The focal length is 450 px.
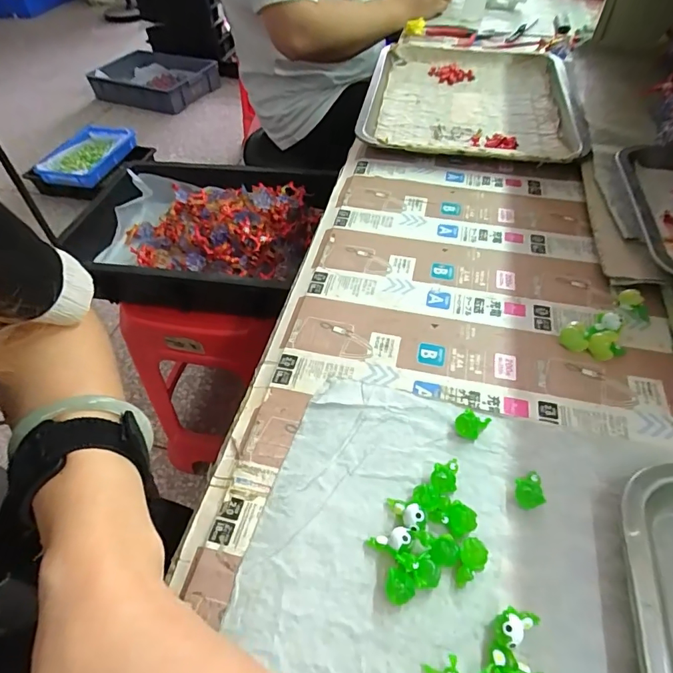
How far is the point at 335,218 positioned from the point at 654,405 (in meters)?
0.314

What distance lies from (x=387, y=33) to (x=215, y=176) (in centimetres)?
41.1

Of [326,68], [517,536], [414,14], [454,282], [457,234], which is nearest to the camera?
[517,536]

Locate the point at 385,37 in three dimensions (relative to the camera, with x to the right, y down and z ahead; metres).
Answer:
(0.091, -0.556, 0.839)

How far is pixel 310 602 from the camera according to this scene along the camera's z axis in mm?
243

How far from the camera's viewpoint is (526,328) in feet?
1.187

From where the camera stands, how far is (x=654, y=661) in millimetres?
216

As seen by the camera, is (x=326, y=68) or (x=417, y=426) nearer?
(x=417, y=426)

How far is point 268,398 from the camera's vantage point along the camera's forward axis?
12.80 inches

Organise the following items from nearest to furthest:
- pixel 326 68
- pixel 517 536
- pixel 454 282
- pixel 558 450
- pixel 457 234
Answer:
pixel 517 536 → pixel 558 450 → pixel 454 282 → pixel 457 234 → pixel 326 68

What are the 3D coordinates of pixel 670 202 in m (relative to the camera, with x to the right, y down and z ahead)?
(0.321, -0.129, 0.435)

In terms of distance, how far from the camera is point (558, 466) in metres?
0.285

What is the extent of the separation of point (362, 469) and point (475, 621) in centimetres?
10.0

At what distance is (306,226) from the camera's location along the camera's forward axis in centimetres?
77.1

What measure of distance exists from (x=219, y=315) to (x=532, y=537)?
0.583 m

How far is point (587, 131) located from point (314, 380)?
1.449 feet

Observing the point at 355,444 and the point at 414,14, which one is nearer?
the point at 355,444

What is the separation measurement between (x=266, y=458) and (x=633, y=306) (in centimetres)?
31.3

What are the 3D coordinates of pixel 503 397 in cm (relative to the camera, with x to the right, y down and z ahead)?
(11.9, 4.3, 32.1)

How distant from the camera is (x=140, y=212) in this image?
94.5 cm

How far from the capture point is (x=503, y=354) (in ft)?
1.133

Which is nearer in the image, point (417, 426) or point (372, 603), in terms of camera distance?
point (372, 603)

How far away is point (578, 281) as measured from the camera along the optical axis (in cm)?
39.4
